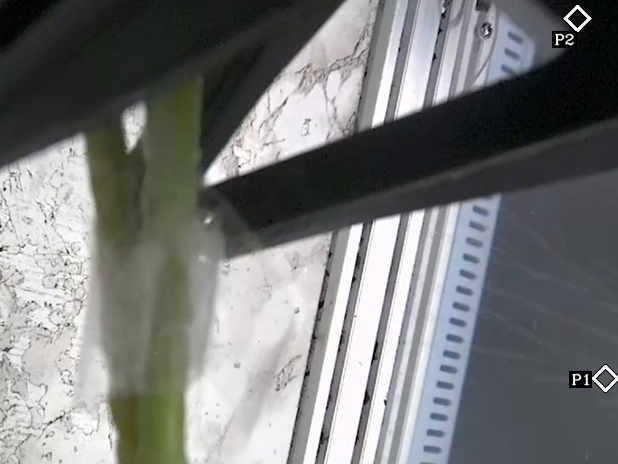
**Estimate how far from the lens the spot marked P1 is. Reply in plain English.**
The picture puts the spot marked P1 at a depth of 56.5 centimetres.

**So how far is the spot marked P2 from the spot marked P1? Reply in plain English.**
Between the spot marked P2 and the spot marked P1, the distance is 55.4 centimetres.

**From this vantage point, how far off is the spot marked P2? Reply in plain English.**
Measured from the camera, the spot marked P2 is 6.9 centimetres away.

